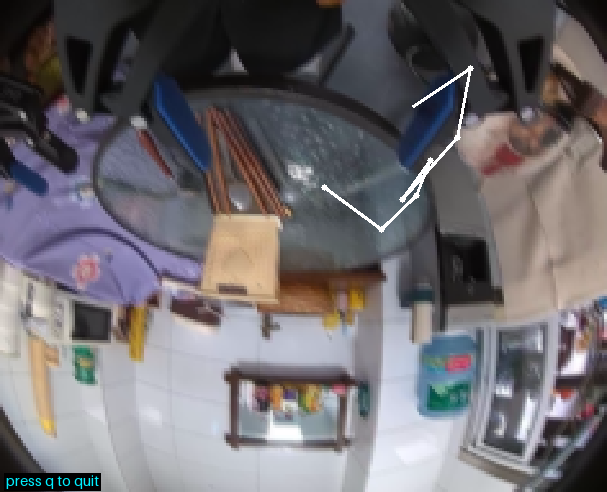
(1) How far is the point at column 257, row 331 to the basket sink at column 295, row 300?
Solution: 20.2 in.
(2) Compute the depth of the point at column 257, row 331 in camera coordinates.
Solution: 51.6 in.
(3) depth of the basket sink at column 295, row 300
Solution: 38.5 in.
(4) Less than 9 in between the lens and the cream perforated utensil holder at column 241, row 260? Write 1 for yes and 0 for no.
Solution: 0
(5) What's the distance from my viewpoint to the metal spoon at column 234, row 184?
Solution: 12.9 in.
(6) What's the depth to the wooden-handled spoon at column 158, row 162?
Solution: 10.1 in.
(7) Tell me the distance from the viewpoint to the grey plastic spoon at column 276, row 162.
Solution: 11.3 in.
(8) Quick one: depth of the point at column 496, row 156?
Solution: 13.3 in.
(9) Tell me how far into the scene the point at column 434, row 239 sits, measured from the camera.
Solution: 35.3 in.
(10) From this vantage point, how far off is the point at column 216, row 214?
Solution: 16.4 in.
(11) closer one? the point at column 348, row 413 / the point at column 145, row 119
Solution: The point at column 145, row 119.
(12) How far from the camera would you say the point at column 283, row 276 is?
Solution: 38.1 in.
